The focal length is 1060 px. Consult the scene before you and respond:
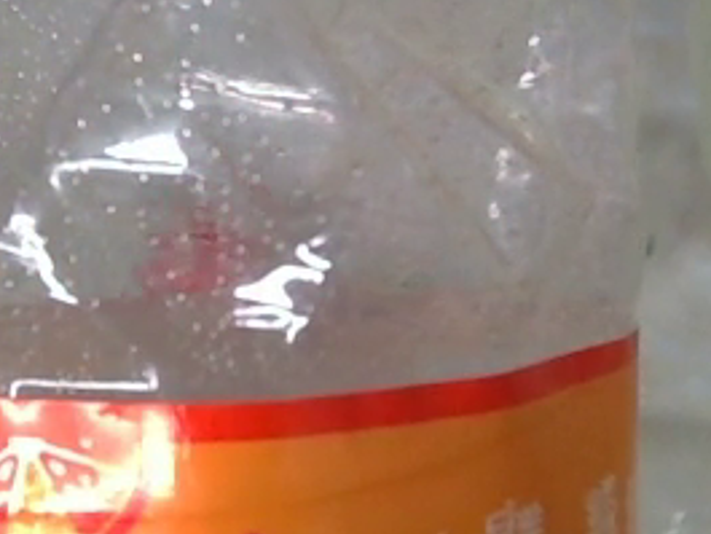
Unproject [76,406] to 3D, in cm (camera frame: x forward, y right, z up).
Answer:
(5.4, -1.4, -0.7)

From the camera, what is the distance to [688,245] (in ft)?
1.55

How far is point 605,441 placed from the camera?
6.7 cm

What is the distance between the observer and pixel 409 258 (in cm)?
6.2

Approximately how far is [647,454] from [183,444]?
0.41 meters

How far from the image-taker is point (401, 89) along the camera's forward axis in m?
0.07

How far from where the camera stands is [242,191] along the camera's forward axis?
6.2cm

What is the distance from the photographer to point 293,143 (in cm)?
6.4

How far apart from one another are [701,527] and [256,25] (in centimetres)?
39.0

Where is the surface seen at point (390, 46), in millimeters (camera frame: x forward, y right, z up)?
(68, 2, 14)

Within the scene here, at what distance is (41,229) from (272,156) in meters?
0.01

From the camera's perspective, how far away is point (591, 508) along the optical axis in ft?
0.22

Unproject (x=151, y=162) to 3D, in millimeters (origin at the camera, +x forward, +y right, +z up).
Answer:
(63, -12, 6)

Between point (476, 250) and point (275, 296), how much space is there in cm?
1.3

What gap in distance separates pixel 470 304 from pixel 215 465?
0.060 feet

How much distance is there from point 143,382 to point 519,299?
0.077ft

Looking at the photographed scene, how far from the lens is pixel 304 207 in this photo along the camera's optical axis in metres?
0.06

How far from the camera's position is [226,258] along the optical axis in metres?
0.06
